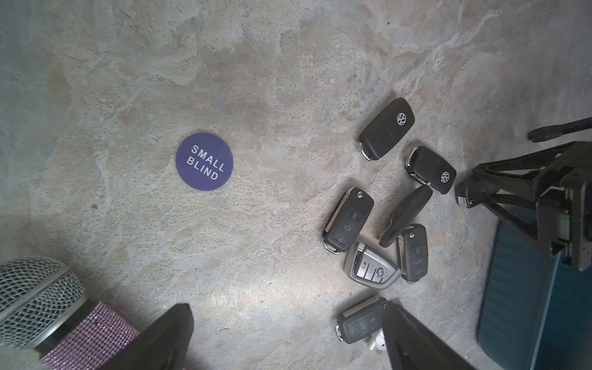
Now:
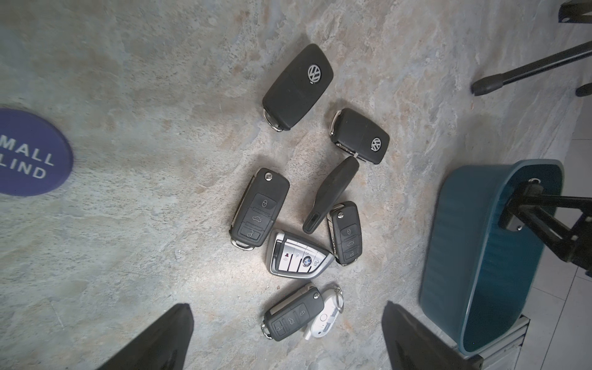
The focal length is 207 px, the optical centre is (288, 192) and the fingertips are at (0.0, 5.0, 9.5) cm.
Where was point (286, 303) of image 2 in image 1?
[358, 308]
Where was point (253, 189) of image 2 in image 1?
[347, 203]
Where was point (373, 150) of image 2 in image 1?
[442, 181]
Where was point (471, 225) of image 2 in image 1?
[536, 260]
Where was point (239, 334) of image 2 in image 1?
[314, 331]
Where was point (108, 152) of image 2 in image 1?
[253, 165]
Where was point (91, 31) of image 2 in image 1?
[260, 87]
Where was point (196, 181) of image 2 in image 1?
[304, 193]
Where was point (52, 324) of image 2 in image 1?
[192, 289]
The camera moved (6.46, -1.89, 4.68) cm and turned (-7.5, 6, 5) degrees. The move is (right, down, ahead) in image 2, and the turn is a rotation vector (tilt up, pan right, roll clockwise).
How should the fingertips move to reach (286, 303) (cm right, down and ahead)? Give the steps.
Same point in image 1: (358, 308)
Lens distortion: small
Without the rotation = (358, 308) rotated by (7.5, -6, -5) degrees = (339, 267)
Shift in x = 339 - 286 = 53 px
Pixels from centre = 339 - 288 = 51 px
Depth = (focal length · move right - pixels from centre · move ahead) / shift = (207 · 6.46 - 51 · 4.68) / 53 = (1337.22 - 238.68) / 53 = 1098.54 / 53 = 20.7 cm
Right of the camera ≈ -0.2 cm
Down from the camera ≈ 10.3 cm
From the fingertips = (right, down, depth) - fingertips = (-0.2, 10.3, 20.7) - (0.0, 5.0, 9.5) = (-0.2, 5.3, 11.2) cm
Would closing now pinch that exact spot? no
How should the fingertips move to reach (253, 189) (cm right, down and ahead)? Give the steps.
Same point in image 1: (347, 203)
Lens distortion: small
Without the rotation = (347, 203) rotated by (7.5, -6, -5) degrees = (324, 172)
Shift in x = 324 - 253 = 71 px
Pixels from centre = 324 - 288 = 36 px
Depth = (focal length · move right - pixels from centre · move ahead) / shift = (207 · 6.46 - 36 · 4.68) / 71 = (1337.22 - 168.48) / 71 = 1168.74 / 71 = 16.5 cm
Right of the camera = (x - centre x) · depth / focal length = (253 - 288) · 16.5 / 207 = -2.8 cm
Down from the camera = (y - centre y) · depth / focal length = (189 - 192) · 16.5 / 207 = -0.2 cm
From the fingertips = (right, down, depth) - fingertips = (-2.8, -0.2, 16.5) - (0.0, 5.0, 9.5) = (-2.8, -5.2, 7.0) cm
Would closing now pinch that exact spot? no
